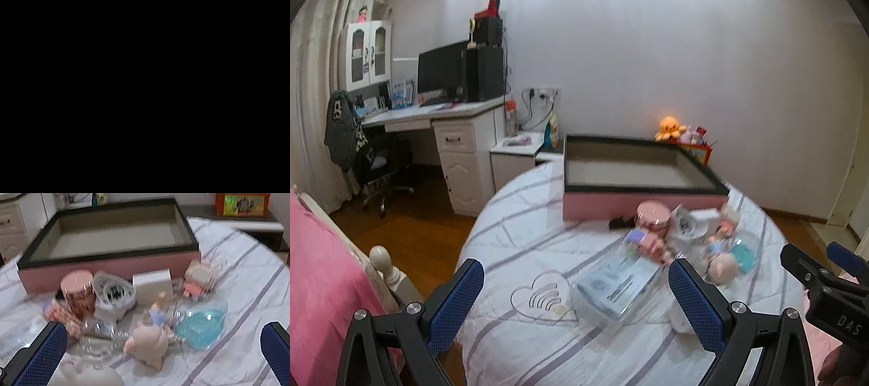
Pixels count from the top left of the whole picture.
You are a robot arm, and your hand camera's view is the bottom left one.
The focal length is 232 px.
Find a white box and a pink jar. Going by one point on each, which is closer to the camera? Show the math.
White box: at (152, 283), depth ≈ 29.3 cm
Pink jar: at (77, 291), depth ≈ 26.3 cm
Depths: 26.3 < 29.3
Answer: pink jar
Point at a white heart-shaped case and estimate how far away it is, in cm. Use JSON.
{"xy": [114, 294], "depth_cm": 28.5}
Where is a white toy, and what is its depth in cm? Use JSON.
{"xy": [86, 383], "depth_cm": 16.5}
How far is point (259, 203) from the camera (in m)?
1.284
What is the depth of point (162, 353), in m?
0.221
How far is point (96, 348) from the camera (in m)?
0.242
